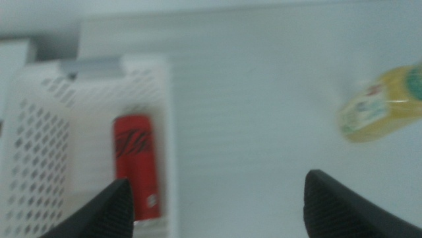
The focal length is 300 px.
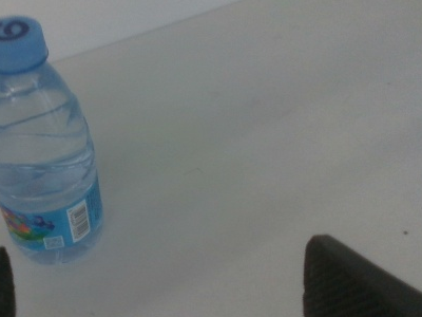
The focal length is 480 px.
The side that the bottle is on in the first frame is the right.
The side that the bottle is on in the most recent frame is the left.
